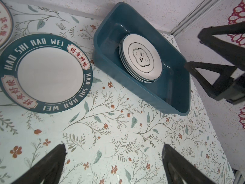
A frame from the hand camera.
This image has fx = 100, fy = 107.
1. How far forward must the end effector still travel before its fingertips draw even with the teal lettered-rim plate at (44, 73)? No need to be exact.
17 centimeters along the approach axis.
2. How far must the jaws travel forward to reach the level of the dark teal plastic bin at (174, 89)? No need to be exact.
Roughly 30 centimeters ahead of the tips.
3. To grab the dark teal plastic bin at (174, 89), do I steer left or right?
right
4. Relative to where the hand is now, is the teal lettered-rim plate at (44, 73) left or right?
Left for the teal lettered-rim plate at (44, 73).
